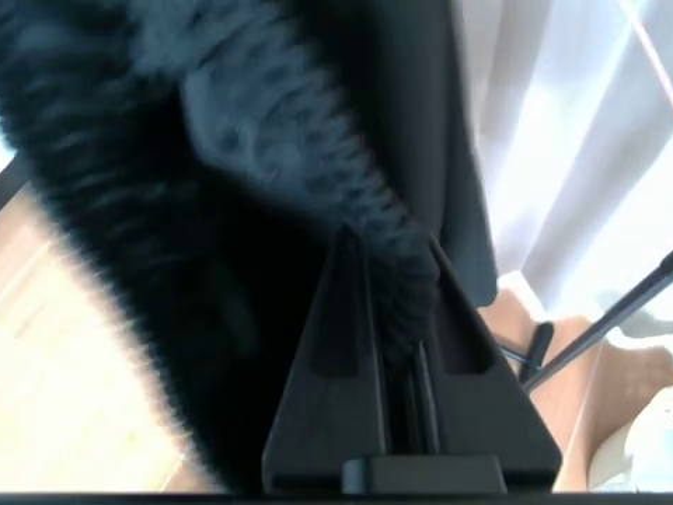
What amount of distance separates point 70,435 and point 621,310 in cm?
138.9

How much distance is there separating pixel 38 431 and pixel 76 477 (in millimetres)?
195

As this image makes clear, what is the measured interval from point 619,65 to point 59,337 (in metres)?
1.593

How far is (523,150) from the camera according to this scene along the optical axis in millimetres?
812

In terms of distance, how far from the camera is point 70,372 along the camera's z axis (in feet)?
4.491

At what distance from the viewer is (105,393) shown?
1.319 metres

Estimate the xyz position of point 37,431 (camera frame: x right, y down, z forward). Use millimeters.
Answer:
(-850, 509, 1296)

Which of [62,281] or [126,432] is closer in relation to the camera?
[126,432]

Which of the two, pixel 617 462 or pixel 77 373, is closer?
pixel 617 462

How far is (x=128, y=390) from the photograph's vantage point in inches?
51.74

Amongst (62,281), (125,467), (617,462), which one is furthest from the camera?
(62,281)

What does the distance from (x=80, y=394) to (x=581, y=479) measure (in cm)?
135.9

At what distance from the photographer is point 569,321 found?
1.220 meters

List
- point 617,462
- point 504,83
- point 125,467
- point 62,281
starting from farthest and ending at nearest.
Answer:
point 62,281
point 125,467
point 617,462
point 504,83

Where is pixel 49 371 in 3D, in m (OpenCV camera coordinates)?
(-0.866, 0.359, 1.382)

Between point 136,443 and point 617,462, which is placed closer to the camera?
point 617,462

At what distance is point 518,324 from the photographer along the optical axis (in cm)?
123.9

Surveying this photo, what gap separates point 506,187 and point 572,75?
0.285m

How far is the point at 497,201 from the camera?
949 millimetres

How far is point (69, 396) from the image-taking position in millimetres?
1332

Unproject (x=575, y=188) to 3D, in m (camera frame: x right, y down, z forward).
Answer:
(0.452, -0.120, 0.837)

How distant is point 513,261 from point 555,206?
0.979ft

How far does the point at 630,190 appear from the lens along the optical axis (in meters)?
0.744
